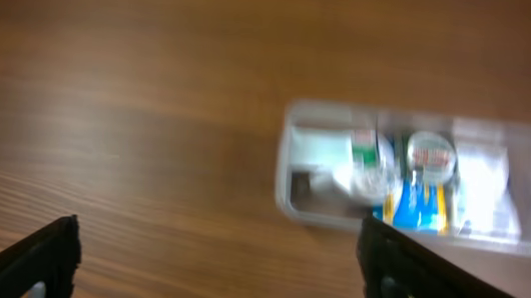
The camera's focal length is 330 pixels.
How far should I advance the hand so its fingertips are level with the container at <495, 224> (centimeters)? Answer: 21.9
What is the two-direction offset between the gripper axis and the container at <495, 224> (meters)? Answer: right: 0.325 / down: 0.209
